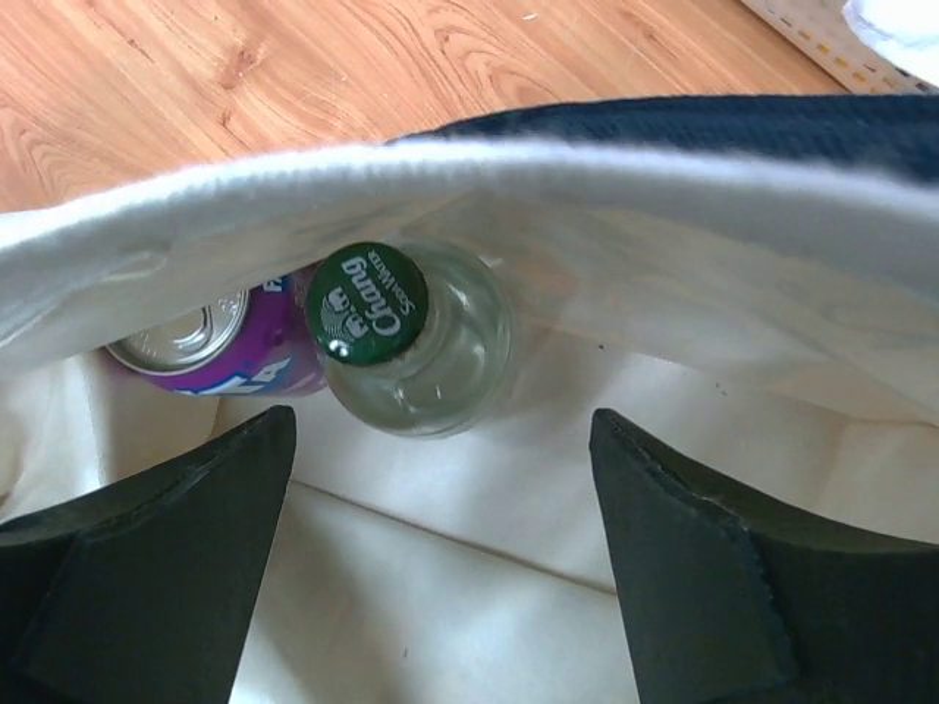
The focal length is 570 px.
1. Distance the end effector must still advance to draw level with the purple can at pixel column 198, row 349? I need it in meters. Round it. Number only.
0.04
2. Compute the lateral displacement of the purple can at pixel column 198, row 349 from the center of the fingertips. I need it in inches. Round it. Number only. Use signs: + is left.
3
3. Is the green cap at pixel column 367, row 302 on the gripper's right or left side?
left
